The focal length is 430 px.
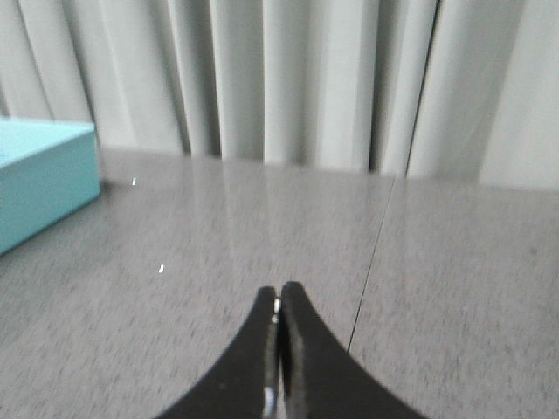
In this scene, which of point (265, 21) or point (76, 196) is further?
point (265, 21)

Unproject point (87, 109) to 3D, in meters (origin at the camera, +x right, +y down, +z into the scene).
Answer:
(-0.370, -0.176, 0.847)

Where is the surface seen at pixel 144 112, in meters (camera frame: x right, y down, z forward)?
(-0.245, -0.161, 0.799)

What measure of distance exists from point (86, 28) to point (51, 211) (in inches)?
15.50

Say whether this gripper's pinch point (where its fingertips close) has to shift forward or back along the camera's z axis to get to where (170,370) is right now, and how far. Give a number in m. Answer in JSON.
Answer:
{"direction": "forward", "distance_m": 0.223}

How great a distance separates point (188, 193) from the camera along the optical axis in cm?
65.0

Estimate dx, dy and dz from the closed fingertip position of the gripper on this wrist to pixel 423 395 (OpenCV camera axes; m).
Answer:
(0.102, 0.110, 0.196)

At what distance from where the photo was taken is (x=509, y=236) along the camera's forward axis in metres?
0.512

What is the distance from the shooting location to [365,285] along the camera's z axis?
0.432 metres

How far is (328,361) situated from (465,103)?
644 millimetres

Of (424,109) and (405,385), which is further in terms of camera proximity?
(424,109)

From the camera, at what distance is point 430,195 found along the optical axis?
0.624 metres

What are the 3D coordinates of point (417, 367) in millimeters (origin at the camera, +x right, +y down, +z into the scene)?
(110, 130, 337)

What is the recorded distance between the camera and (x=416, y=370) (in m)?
0.334

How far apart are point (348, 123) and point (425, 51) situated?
0.148 m

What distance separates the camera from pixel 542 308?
0.396 metres

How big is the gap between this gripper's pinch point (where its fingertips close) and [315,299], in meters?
0.307

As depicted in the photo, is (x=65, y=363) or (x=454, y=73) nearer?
(x=65, y=363)

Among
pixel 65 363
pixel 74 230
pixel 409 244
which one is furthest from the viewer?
pixel 74 230

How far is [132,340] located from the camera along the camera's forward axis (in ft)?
1.216

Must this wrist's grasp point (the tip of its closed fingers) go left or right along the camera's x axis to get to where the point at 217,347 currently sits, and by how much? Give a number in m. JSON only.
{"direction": "left", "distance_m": 0.052}

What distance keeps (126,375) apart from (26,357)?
0.091 metres

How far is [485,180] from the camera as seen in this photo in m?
0.678

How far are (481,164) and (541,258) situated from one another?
9.35 inches

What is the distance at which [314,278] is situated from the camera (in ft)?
1.465

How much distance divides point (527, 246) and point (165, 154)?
0.601 m

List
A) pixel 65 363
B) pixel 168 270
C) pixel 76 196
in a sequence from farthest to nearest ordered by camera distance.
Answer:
1. pixel 76 196
2. pixel 168 270
3. pixel 65 363
